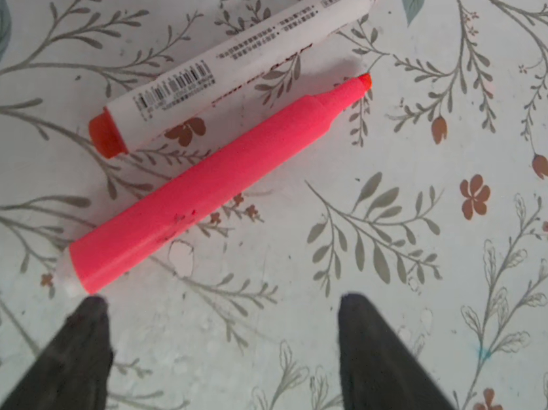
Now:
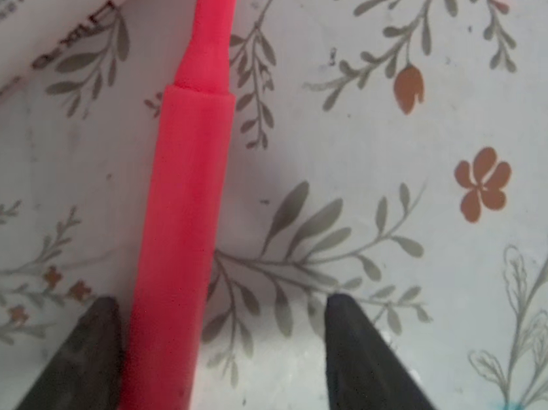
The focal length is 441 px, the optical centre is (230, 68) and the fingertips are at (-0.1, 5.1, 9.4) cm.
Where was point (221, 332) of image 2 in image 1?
[324, 257]
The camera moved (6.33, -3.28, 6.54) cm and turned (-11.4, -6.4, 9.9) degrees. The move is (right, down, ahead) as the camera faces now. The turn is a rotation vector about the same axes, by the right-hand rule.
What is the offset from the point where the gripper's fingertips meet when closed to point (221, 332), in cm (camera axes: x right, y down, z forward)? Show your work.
In image 1: (324, 257)
Lens distortion: small
Corrected for the turn = (324, 257) rotated by (11.4, 6.4, -9.9) degrees = (393, 143)
Parallax in y = 143 - 332 = -189 px
Pixels from centre = 143 - 68 = 75 px
Depth = (focal length * move down - pixels from centre * move ahead) / parallax = (441 * (-3.28) - 75 * 6.54) / (-189) = (-1446.48 - 490.5) / (-189) = -1936.98 / (-189) = 10.2 cm
Right of the camera ≈ -0.2 cm
Down from the camera ≈ 5.7 cm
From the fingertips = (right, down, depth) - fingertips = (-0.2, 5.7, 10.2) - (-0.1, 5.1, 9.4) = (-0.1, 0.6, 0.8) cm
Between the fingers? maybe
